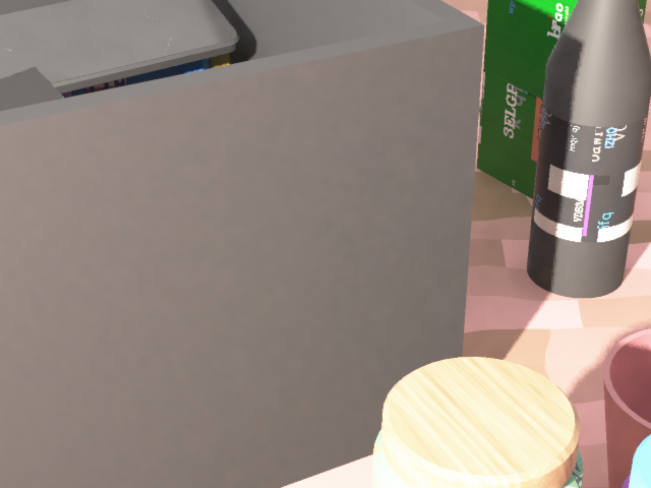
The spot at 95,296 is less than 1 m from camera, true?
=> Yes.
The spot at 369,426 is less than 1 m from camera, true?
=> Yes.
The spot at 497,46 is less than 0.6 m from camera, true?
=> No.
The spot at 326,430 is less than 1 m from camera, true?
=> Yes.
